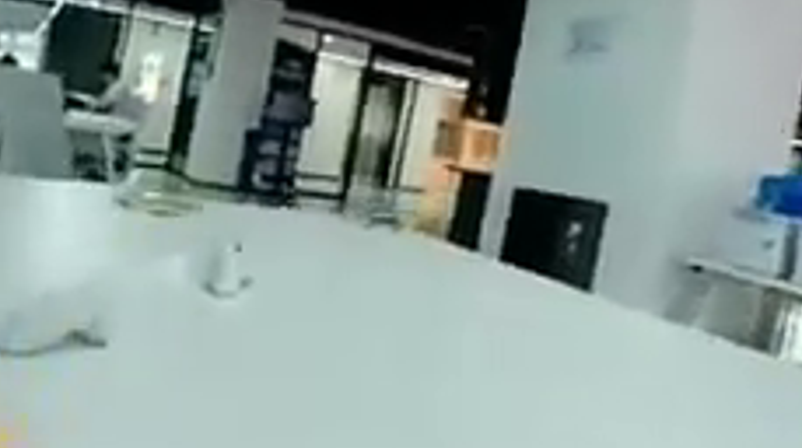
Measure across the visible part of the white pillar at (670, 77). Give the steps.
Physical span ~ 142.4 cm
Endpoints: (518, 48), (800, 103)
Span in pixels = sqrt((800 - 518)**2 + (103 - 48)**2) = 287 px
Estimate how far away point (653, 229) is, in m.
2.894
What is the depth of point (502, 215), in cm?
355.0
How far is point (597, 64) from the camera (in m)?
3.227
